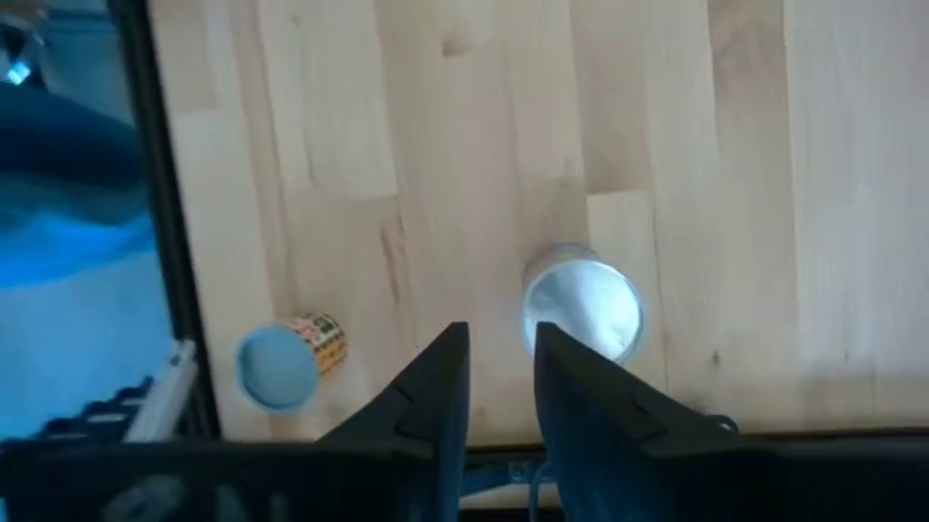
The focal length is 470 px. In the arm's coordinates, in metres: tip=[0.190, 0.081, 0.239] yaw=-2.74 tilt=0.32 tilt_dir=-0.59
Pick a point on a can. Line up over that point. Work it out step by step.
Can: at (584, 308)
Spot straight below the gripper: (534, 252)
Error right in the image ≈ 0.030 m
Error up in the image ≈ -0.022 m
Image right, in the arm's axes = (cos(yaw), sin(yaw)) = (cos(-2.74), sin(-2.74)) = (-0.920, -0.391)
Image up, in the arm's axes = (-sin(yaw), cos(yaw)) = (0.391, -0.920)
Move = error right × image right + error up × image up = 0.030 × (-0.920, -0.391) + (-0.022) × (0.391, -0.920) = (-0.036, 0.009) m
Target = tip + move = (0.190, 0.081) + (-0.036, 0.009) = (0.154, 0.090) m
Length of the move = √((-0.036)² + 0.009²) = 0.037 m
Lined up before the move (within 0.02 m)? 0.037 ≥ 0.02, so no
